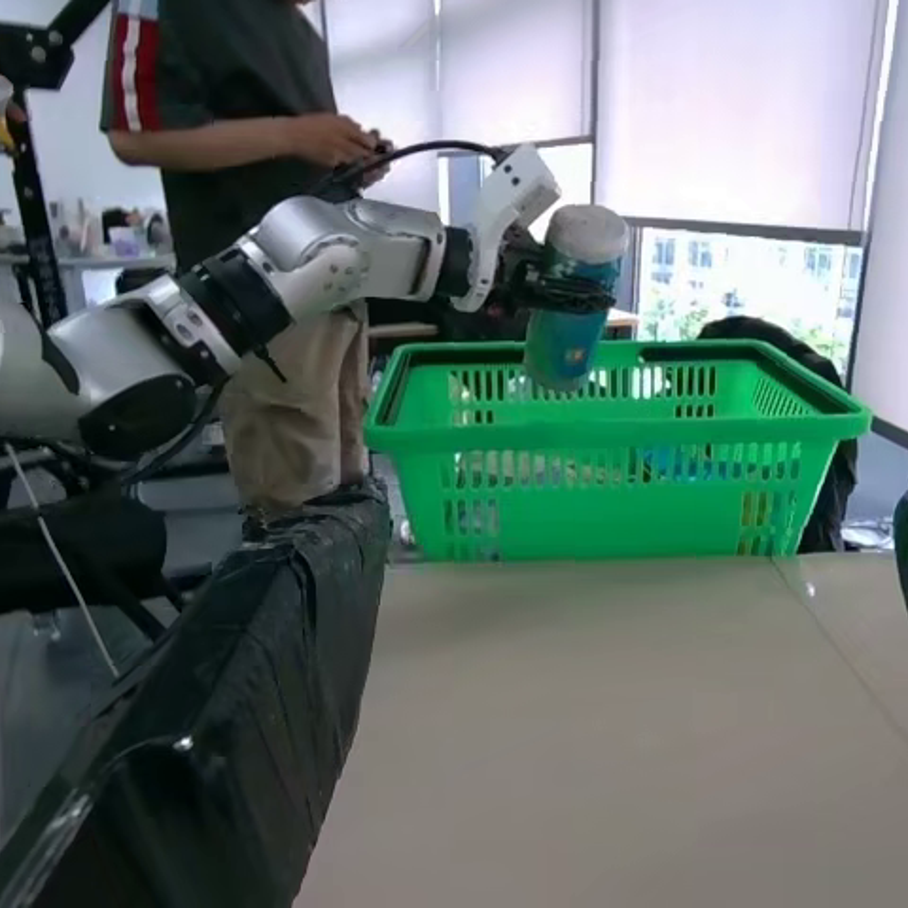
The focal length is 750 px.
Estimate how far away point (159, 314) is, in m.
0.415
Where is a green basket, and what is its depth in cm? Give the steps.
Pixel: (509, 477)
Opposite edges: (387, 453), (835, 447)
Size in pixels = sqrt((835 - 387)^2 + (453 - 447)^2) = 448 px
Actual size: about 35.4 cm
Depth = focal length * actual size / size in pixels = 750 * 35.4 / 448 = 59.3 cm
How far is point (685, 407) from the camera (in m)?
0.829
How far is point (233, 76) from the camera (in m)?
1.076
